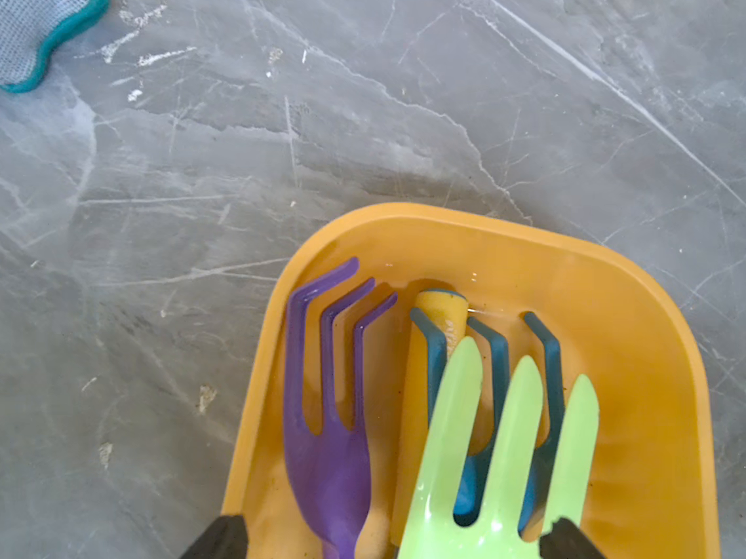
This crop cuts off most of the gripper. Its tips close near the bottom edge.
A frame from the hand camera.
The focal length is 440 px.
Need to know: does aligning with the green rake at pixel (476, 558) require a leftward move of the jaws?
no
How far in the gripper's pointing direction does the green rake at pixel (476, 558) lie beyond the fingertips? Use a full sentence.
In the pointing direction, the distance still to close between the jaws and the green rake at pixel (476, 558) is 0.041 m.
